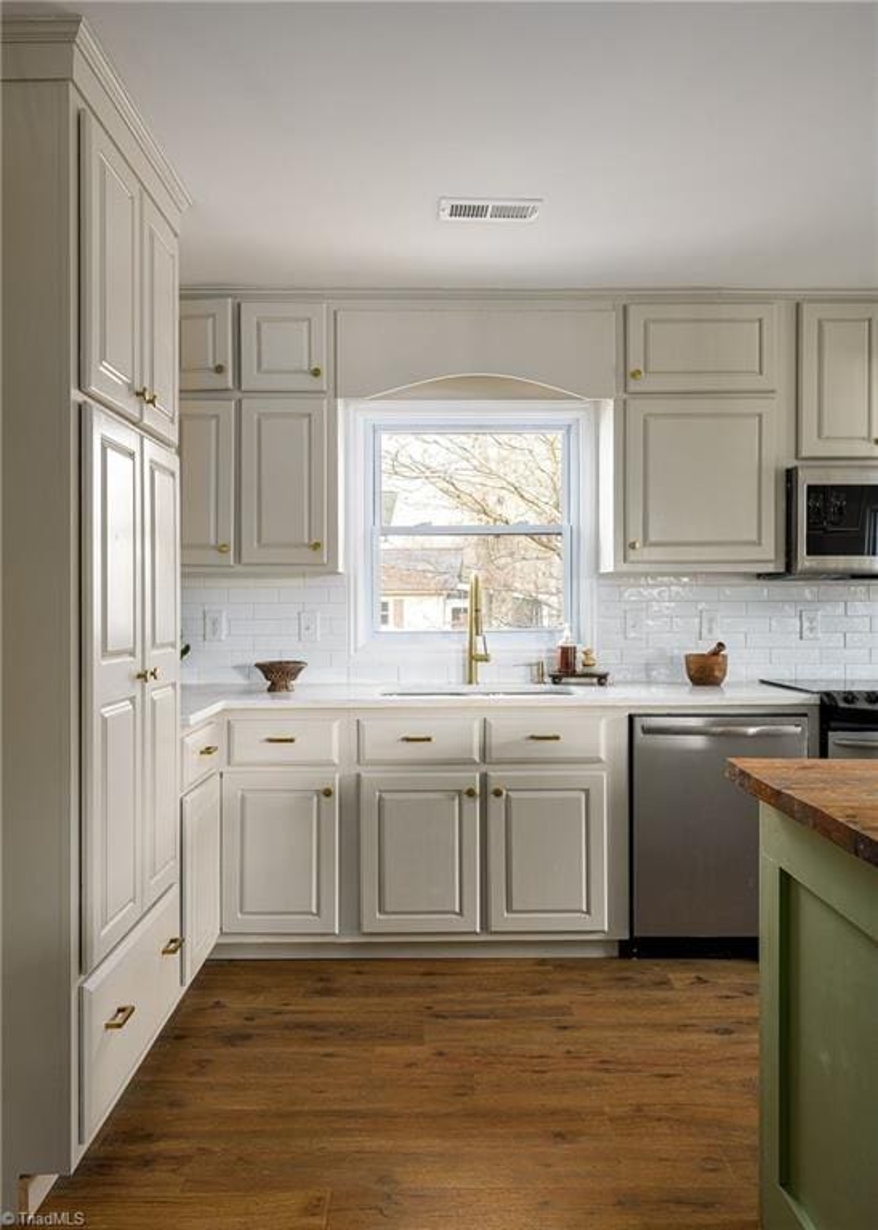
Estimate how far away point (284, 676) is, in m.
3.441
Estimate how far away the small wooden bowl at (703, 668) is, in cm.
346.5
